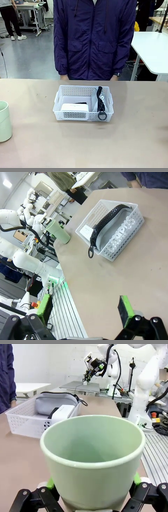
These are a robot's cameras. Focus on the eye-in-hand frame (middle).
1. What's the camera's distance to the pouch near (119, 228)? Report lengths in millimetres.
about 383 millimetres
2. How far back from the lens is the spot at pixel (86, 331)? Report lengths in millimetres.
about 377 millimetres
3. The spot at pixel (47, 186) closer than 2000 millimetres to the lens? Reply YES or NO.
NO
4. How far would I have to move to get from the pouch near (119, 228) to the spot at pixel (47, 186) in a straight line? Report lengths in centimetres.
about 424.8 centimetres
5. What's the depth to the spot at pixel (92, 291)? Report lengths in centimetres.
about 47.4 centimetres
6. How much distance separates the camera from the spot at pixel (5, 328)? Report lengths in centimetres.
about 6.7 centimetres
